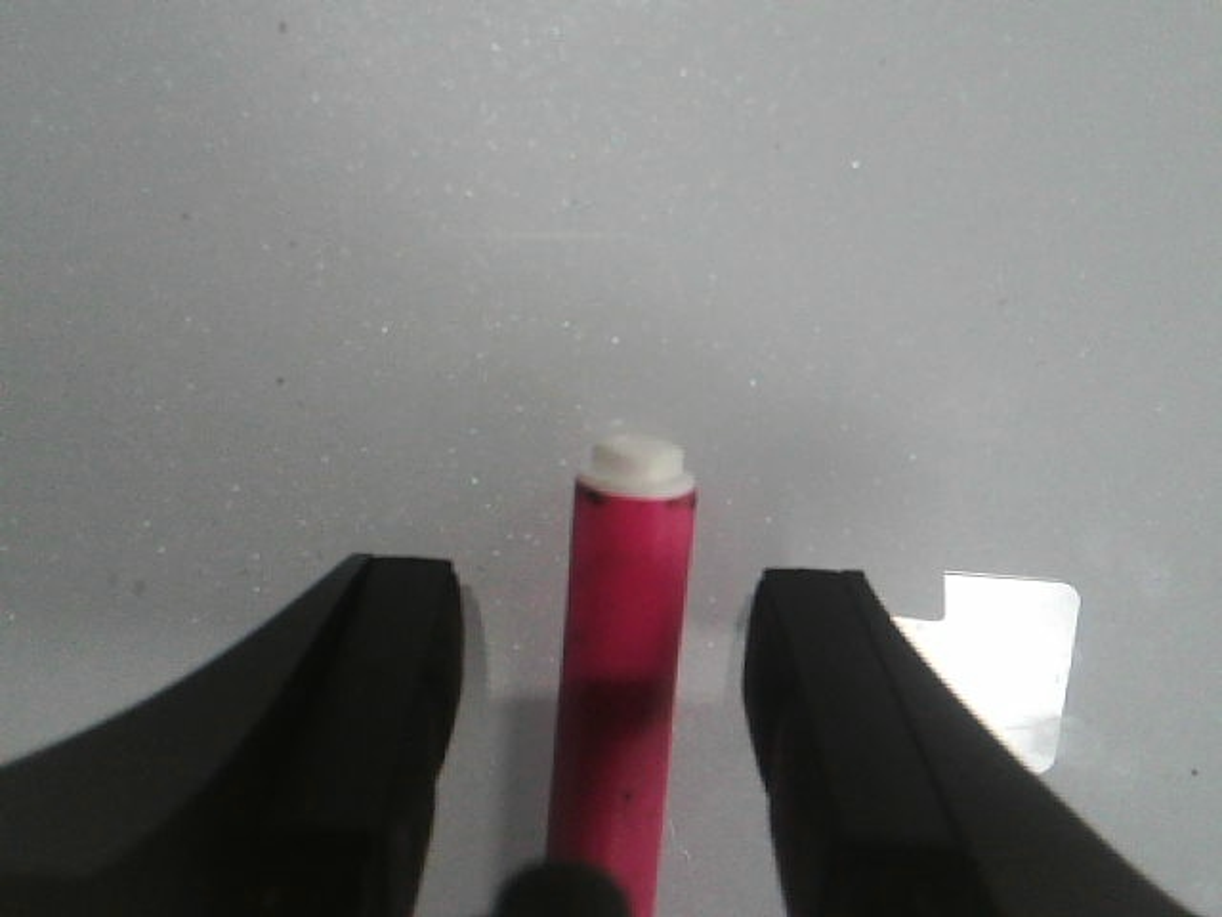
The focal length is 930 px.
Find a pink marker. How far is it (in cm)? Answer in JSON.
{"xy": [634, 505], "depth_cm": 11.9}
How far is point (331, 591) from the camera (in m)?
0.102
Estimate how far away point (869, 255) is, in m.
0.129
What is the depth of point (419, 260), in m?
0.128
